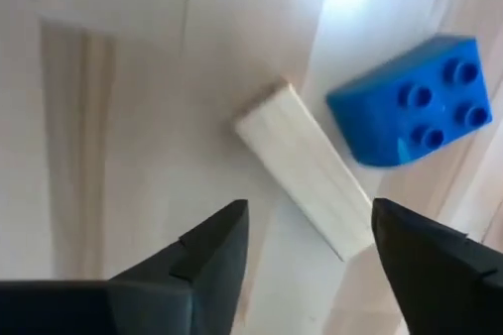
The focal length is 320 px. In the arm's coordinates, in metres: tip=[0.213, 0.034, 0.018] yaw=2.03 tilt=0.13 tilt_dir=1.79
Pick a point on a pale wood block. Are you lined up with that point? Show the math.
Pale wood block: pixel (278, 130)
Spot straight below the gripper: (303, 178)
Gap right in the image ~ -0.010 m
Gap up in the image ~ 0.021 m
Image right, in the arm's axes = (cos(yaw), sin(yaw)) = (cos(2.03), sin(2.03)) = (-0.443, 0.896)
Image up, in the arm's axes = (-sin(yaw), cos(yaw)) = (-0.896, -0.443)
Move = gap right * image right + gap up * image up = -0.010 * (-0.443, 0.896) + 0.021 * (-0.896, -0.443) = (-0.014, -0.018) m
Goal = tip + move = (0.213, 0.034) + (-0.014, -0.018) = (0.199, 0.016) m
Length of the move = sqrt((-0.014)**2 + (-0.018)**2) = 0.023 m
Lined up (within 0.02 m)? 0.023 >= 0.02, so no
